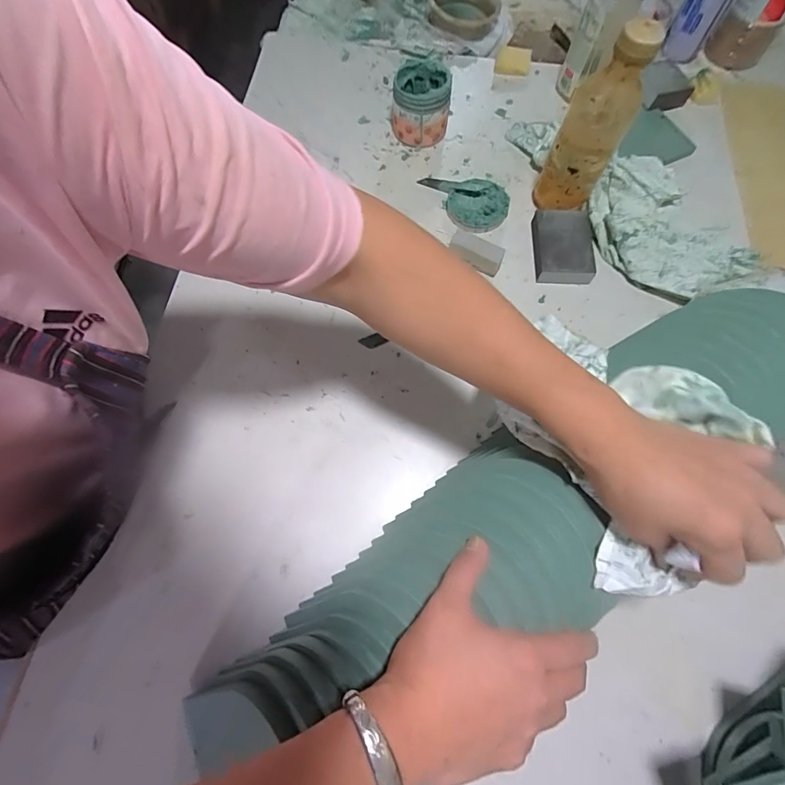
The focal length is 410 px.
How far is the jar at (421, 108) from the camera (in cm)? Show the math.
Opposite edges: (424, 58), (417, 148)
Physical size across the view ≈ 13.0 cm
Apparent size = √((424 - 417)² + (148 - 58)²) = 90 px
Depth = focal length · physical size / apparent size = 410 · 13.0 / 90 = 59.2 cm
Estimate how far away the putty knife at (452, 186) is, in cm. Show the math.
Opposite edges: (416, 182), (480, 190)
Physical size across the view ≈ 9.1 cm
Apparent size = √((480 - 416)² + (190 - 182)²) = 64 px
Depth = focal length · physical size / apparent size = 410 · 9.1 / 64 = 58.3 cm
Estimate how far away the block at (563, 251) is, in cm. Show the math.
Opposite edges: (563, 210), (563, 284)
Physical size across the view ≈ 9.6 cm
Apparent size = 284 - 210 = 74 px
Depth = focal length · physical size / apparent size = 410 · 9.6 / 74 = 53.2 cm
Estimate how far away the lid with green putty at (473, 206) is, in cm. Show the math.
Opposite edges: (444, 205), (509, 205)
Physical size across the view ≈ 8.9 cm
Apparent size = 509 - 444 = 65 px
Depth = focal length · physical size / apparent size = 410 · 8.9 / 65 = 56.1 cm
